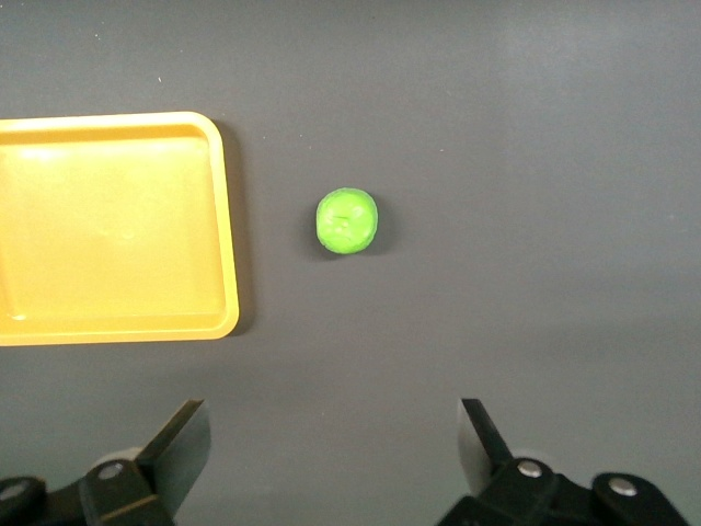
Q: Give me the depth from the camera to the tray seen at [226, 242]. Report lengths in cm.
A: 49.2
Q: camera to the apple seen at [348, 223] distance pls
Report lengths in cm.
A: 44.6
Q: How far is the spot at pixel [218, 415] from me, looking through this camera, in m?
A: 0.566
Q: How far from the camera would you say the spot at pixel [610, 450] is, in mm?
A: 572
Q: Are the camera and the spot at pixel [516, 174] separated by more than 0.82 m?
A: no
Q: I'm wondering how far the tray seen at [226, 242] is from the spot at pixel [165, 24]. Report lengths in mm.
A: 254
